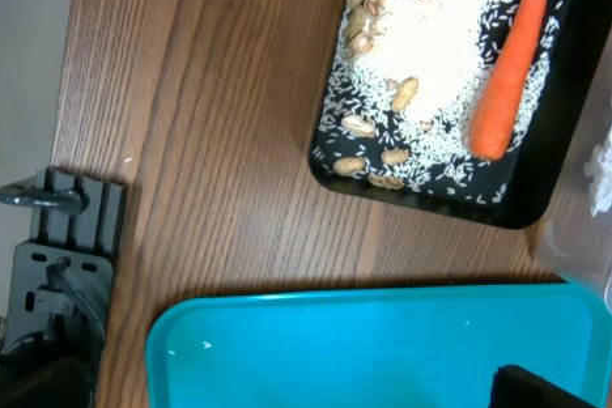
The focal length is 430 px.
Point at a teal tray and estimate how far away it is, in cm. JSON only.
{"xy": [339, 375], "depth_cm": 37.8}
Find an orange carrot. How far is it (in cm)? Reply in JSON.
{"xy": [493, 120], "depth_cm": 31.0}
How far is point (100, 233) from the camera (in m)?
0.31
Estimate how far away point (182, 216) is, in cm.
33.3
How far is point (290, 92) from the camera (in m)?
0.32
